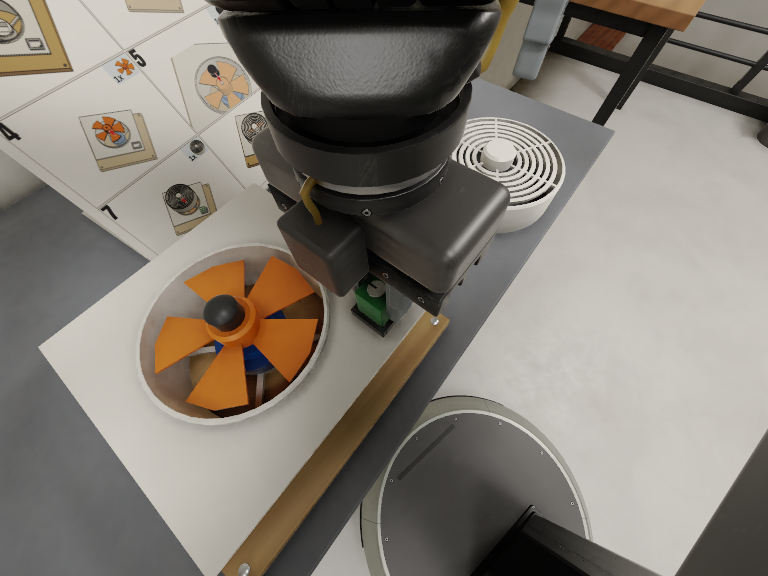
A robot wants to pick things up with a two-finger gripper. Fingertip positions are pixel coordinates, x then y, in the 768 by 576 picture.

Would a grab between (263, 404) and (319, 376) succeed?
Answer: No

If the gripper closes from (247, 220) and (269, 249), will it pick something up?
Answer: No

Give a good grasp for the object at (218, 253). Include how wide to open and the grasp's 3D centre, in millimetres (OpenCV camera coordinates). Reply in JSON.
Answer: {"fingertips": [[147, 417], [177, 385]], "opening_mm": 28, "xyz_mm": [-167, 86, 231]}

